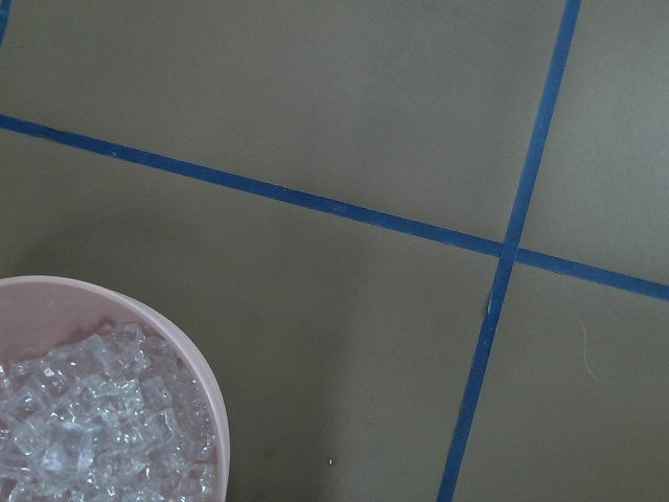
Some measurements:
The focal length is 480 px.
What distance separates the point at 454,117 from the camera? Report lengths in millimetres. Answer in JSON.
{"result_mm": 340}

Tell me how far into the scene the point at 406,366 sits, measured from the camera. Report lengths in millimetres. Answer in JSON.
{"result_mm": 336}

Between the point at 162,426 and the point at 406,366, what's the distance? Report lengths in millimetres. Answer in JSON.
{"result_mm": 163}

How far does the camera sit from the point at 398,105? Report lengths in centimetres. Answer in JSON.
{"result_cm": 34.2}

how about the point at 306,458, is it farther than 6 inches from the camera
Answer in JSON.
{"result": true}

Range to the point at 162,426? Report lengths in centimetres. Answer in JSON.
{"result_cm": 30.0}

